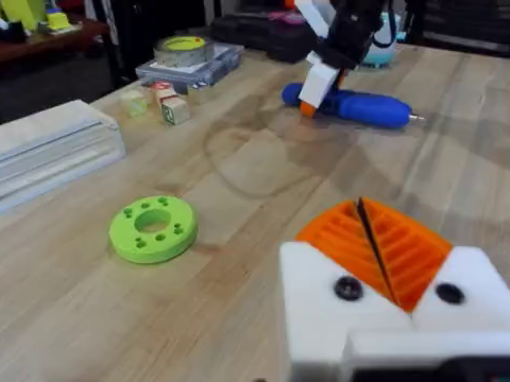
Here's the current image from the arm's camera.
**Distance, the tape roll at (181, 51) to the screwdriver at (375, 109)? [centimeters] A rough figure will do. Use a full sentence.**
The screwdriver at (375, 109) lies at a distance from the tape roll at (181, 51) of about 36cm.

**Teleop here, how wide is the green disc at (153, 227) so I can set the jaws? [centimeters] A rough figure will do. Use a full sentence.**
Side to side, the width of the green disc at (153, 227) is about 9cm.

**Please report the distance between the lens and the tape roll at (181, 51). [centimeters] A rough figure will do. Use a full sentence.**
From the viewpoint of this photo, the tape roll at (181, 51) is 70cm away.

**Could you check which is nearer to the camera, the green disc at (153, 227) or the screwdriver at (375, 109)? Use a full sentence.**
Of the screwdriver at (375, 109) and the green disc at (153, 227), the one nearer the lens is the green disc.

